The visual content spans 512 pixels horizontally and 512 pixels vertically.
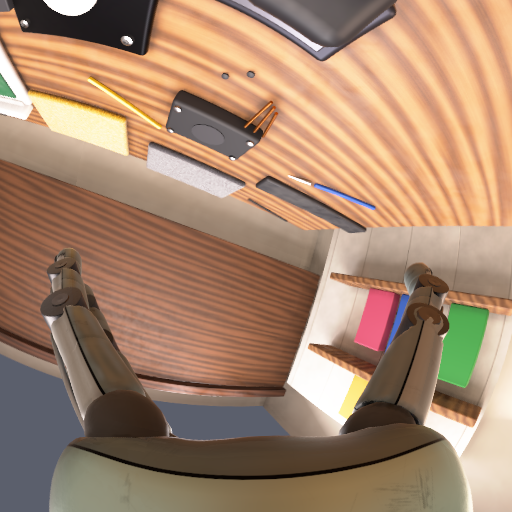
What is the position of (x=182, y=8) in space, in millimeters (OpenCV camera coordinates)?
(-89, -298, 160)

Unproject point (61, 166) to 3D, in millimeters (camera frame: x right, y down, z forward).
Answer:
(-1411, -649, 1209)

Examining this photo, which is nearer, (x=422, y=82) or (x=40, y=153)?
(x=422, y=82)

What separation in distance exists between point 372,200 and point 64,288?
2.040 feet

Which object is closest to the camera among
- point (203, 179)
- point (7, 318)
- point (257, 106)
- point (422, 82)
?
point (422, 82)

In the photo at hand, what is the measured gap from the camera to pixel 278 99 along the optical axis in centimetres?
31.2

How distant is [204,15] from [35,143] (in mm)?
1917

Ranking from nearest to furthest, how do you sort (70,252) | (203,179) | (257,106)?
(70,252)
(257,106)
(203,179)

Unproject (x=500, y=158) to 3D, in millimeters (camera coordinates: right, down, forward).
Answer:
(377, -151, 198)

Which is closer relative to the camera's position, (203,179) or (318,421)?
(203,179)

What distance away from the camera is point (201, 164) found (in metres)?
0.63

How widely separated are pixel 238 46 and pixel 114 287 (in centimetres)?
132.1

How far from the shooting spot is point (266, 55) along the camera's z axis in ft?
0.75

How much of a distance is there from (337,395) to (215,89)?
5.002 feet

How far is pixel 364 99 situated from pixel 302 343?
1619 mm

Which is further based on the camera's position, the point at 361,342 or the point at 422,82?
the point at 361,342

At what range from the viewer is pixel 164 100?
37.0 centimetres

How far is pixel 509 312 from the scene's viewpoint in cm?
49.0

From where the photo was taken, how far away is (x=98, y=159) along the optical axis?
1.34 meters

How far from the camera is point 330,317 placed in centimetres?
147.6

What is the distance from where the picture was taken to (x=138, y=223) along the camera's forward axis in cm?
122.5

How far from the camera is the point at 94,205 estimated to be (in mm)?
1094

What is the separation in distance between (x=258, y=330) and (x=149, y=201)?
122.0cm
